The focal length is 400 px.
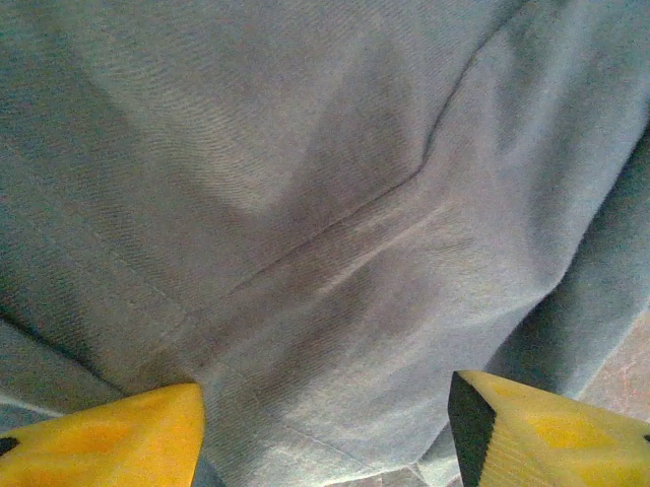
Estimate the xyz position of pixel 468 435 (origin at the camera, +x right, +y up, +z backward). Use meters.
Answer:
(0.031, -0.040, -0.082)

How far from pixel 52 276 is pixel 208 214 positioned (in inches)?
1.18

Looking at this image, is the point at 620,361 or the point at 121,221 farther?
the point at 620,361

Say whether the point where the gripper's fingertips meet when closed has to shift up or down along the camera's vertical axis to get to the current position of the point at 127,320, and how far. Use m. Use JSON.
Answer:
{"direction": "up", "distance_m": 0.020}

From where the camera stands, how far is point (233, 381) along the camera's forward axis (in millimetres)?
94

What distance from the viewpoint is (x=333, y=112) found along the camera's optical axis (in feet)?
0.26

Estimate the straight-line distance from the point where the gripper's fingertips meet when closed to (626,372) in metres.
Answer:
0.40

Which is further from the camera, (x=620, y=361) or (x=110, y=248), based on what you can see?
(x=620, y=361)

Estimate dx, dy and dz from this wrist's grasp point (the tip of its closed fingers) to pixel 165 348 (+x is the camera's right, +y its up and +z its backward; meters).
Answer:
(-0.034, 0.013, 0.009)

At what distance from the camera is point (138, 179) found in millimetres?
72

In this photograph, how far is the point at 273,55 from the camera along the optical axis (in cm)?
6.9

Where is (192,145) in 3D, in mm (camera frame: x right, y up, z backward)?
(-23, 17, -70)

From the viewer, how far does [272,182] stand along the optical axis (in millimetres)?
80

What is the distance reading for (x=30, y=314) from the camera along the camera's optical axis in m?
0.07

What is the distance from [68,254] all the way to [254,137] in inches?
1.58

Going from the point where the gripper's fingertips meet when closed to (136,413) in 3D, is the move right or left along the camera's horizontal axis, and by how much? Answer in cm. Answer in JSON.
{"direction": "left", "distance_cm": 3.5}

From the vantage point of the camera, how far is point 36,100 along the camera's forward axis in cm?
6.3

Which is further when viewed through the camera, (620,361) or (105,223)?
(620,361)

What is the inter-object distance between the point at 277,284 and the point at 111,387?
0.04 meters

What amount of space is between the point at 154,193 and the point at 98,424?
0.04 metres

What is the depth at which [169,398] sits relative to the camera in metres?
0.08

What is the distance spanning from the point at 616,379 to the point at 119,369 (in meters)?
0.43

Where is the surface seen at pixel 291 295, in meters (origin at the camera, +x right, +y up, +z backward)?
(-0.006, -0.012, -0.092)

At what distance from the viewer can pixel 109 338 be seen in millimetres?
79

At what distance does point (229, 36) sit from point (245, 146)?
1.8 centimetres
